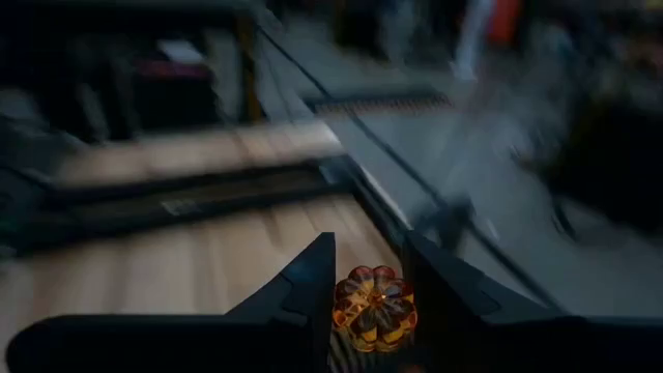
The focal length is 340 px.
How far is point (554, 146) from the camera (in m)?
2.271
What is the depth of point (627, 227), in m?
1.740
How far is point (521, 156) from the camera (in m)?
2.300
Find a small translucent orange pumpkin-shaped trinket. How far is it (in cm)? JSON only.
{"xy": [374, 315], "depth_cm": 8.7}
